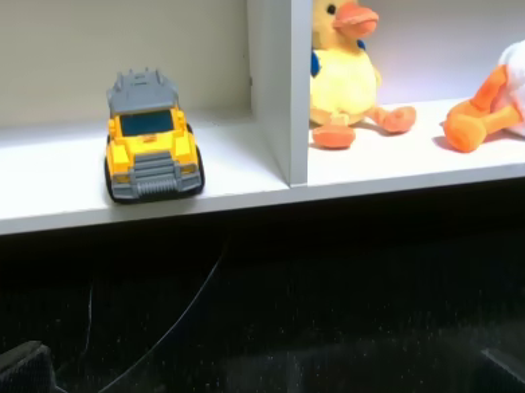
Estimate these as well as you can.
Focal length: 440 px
Q: How broad is the yellow toy truck?
1: 0.017m
2: 0.030m
3: 0.054m
4: 0.010m
A: 3
Q: What distance is the yellow toy truck from the camera at?
1: 0.502m
2: 0.946m
3: 0.267m
A: 3
